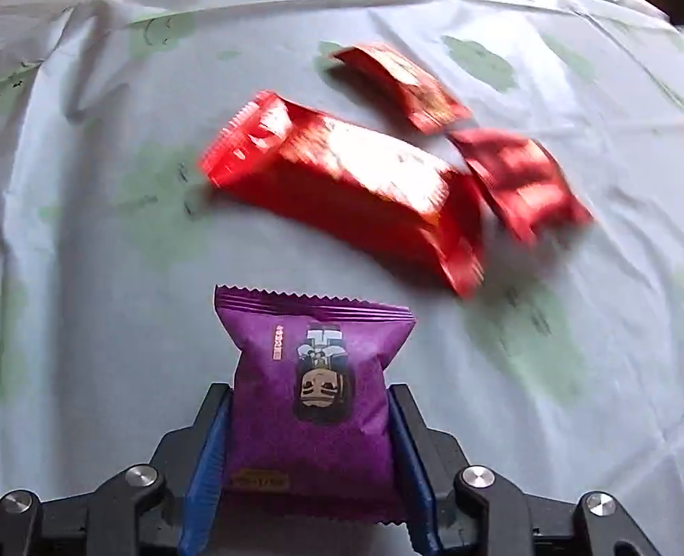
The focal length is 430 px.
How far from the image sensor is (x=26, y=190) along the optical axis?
0.540ft

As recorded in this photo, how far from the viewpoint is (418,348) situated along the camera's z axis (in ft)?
0.464

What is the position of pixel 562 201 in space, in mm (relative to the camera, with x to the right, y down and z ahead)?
(93, -32, 161)

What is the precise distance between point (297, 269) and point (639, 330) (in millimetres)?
148

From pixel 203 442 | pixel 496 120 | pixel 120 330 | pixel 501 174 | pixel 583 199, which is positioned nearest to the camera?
pixel 203 442

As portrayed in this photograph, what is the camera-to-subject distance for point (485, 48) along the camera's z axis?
0.261 metres

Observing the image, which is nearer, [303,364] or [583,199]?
[303,364]

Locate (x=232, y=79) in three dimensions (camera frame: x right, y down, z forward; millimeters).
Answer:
(-58, -110, 212)

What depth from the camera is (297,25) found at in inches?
9.83

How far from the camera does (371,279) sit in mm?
154

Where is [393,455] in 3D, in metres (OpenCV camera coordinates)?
(0.013, 0.041, 0.094)

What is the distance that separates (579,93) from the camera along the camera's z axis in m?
0.247

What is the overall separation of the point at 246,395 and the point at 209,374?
38mm

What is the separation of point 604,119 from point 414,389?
9.16 inches

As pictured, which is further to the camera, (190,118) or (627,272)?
(190,118)

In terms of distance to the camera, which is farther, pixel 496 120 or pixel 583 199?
pixel 496 120

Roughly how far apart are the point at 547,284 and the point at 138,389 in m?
0.158

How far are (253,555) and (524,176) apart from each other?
0.539 feet

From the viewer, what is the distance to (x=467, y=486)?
0.236 feet

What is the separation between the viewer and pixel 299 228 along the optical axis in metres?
0.163

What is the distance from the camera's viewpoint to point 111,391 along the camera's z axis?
0.124 meters

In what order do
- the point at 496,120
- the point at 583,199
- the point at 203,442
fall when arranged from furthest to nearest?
1. the point at 496,120
2. the point at 583,199
3. the point at 203,442

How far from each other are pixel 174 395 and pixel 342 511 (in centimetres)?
6.6
